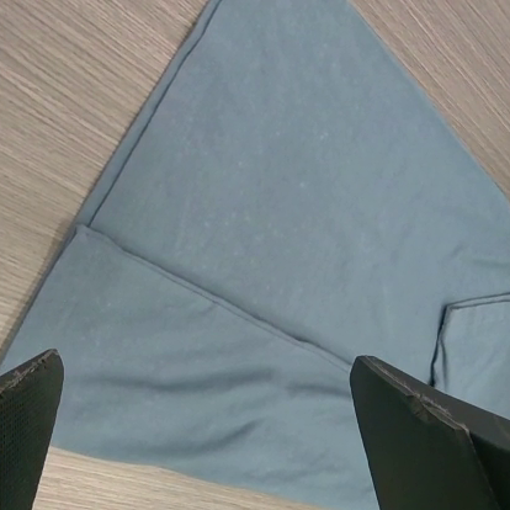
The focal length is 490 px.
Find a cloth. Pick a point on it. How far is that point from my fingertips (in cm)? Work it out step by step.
Where the fingertips would meet: at (210, 357), depth ≈ 14.9 cm
Cloth: at (287, 221), depth ≈ 35.6 cm
Forward = object depth - fingertip depth = 35.6 - 14.9 = 20.7 cm
Right of the fingertips ≈ 5.2 cm
Down from the fingertips ≈ -7.5 cm
Total distance = sqrt(forward^2 + right^2 + down^2) = sqrt(20.7^2 + 5.2^2 + (-7.5)^2) = 22.6 cm
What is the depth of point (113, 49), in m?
0.278
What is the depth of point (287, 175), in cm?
35.0
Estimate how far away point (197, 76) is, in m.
0.305
